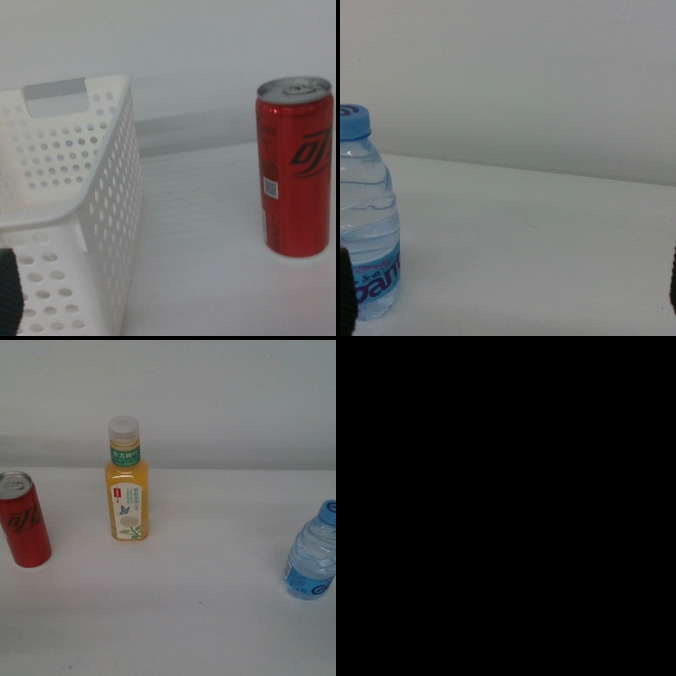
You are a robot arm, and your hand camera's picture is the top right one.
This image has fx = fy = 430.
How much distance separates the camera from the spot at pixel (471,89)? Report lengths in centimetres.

Somewhere near 60.2 cm.

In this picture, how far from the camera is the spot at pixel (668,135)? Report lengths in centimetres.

Roughly 62.1 cm.

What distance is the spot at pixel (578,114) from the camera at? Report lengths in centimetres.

Around 61.2 cm.

